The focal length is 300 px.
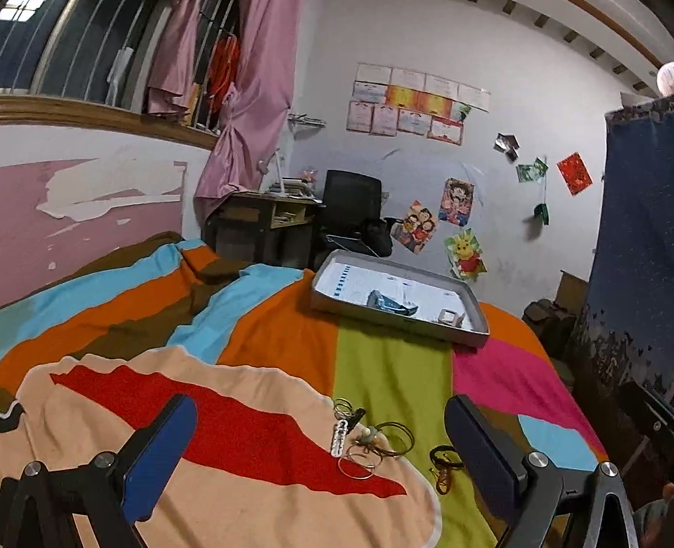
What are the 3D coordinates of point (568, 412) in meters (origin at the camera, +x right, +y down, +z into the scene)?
(0.478, 0.257, 0.420)

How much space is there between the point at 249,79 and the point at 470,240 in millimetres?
1994

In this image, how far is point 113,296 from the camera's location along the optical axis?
0.672 metres

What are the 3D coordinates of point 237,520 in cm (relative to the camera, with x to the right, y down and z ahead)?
(-8.7, 21.5, 18.6)

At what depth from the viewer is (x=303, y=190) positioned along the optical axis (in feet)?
6.922

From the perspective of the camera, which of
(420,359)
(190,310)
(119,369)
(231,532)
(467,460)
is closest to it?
(467,460)

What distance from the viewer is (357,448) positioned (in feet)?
1.065

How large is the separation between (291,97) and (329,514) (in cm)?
220.4

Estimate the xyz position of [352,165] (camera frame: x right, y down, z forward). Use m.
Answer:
(0.132, -0.904, 2.367)

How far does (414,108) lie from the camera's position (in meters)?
2.169

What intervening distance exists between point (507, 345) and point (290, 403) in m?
0.462

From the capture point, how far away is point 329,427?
0.349 metres

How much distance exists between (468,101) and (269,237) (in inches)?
81.38

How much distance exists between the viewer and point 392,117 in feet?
7.301

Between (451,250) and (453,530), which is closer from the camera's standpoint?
(453,530)

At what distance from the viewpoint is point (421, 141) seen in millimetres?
2220

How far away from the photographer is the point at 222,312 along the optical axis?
58.6 centimetres

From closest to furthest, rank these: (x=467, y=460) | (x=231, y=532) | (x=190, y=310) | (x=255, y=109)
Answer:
(x=467, y=460) < (x=231, y=532) < (x=190, y=310) < (x=255, y=109)

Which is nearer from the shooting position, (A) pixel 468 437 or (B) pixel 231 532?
(A) pixel 468 437

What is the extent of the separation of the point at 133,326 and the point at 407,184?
7.243 ft

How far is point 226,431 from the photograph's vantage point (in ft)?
0.948

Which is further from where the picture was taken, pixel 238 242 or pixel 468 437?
pixel 238 242

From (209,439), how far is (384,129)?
2.482 metres
